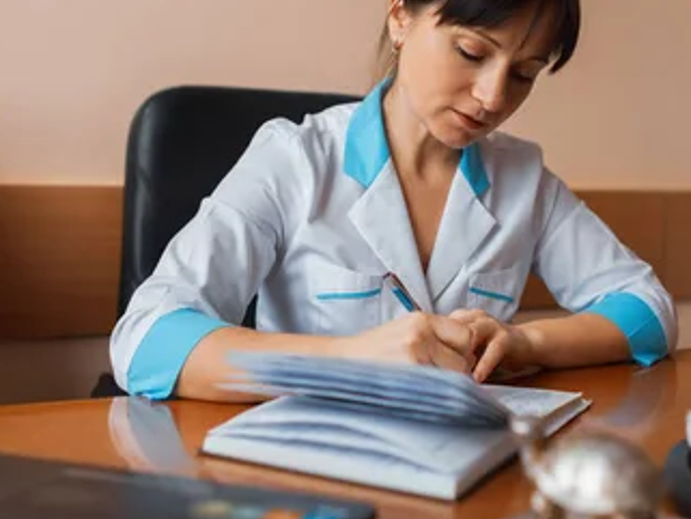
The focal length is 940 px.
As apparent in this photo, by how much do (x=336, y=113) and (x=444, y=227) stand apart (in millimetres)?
205

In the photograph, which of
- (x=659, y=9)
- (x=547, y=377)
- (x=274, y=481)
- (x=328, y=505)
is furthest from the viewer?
(x=659, y=9)

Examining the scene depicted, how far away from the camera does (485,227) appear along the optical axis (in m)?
1.16

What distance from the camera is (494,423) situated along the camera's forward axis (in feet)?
2.07

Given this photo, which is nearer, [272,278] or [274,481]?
[274,481]

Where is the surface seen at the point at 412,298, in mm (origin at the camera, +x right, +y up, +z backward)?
(79, -45, -1100)

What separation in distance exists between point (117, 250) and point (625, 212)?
0.99 meters

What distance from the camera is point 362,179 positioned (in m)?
1.13

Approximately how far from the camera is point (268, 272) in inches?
43.3

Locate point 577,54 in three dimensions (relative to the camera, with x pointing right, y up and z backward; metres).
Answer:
(0.46, 0.41, -1.84)

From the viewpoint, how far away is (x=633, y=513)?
42 cm

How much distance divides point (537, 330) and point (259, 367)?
0.38 meters

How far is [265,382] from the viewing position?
26.6 inches

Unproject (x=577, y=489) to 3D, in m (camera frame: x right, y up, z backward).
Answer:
(0.11, -0.10, -0.42)

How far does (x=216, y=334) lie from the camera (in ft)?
2.62

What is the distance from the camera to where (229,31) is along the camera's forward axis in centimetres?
158

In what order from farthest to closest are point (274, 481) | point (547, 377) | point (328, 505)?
point (547, 377), point (274, 481), point (328, 505)

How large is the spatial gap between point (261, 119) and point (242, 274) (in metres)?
0.31

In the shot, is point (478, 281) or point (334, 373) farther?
point (478, 281)

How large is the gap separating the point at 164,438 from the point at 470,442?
0.22m

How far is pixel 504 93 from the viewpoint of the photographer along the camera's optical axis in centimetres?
102

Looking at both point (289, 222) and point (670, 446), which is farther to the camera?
point (289, 222)

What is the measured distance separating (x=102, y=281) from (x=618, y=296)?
85 centimetres
